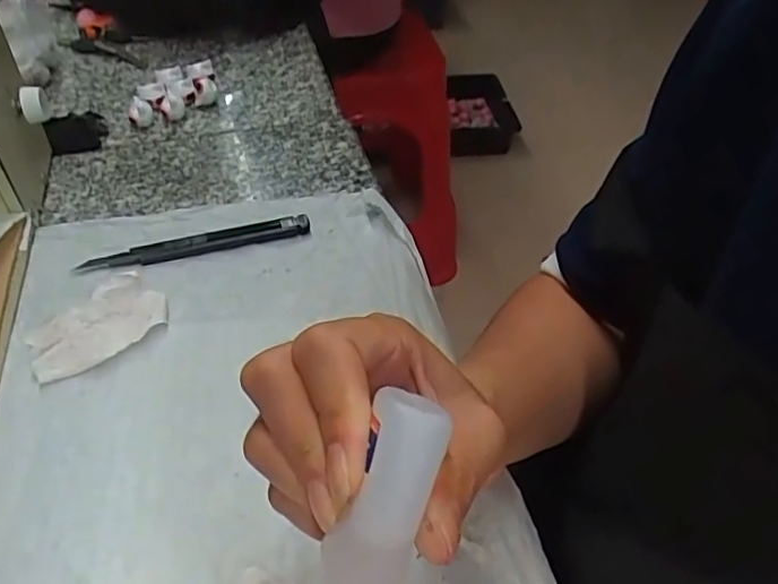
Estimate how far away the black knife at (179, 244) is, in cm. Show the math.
Edge pixels: (74, 269), (310, 223)
Actual span across the view ~ 16.5 cm
Span in pixels = sqrt((310 - 74)**2 + (269 - 223)**2) = 240 px
Focal length ~ 640 px
Distance from the camera = focal length * actual span / span in pixels = 640 * 16.5 / 240 = 44.0 cm
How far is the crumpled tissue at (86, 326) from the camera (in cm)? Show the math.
Edge pixels: (35, 380), (163, 294)
Actual span across the view ~ 9.2 cm
Span in pixels = sqrt((163 - 35)**2 + (380 - 294)**2) = 154 px
Distance from the camera = focal length * actual span / span in pixels = 640 * 9.2 / 154 = 38.2 cm
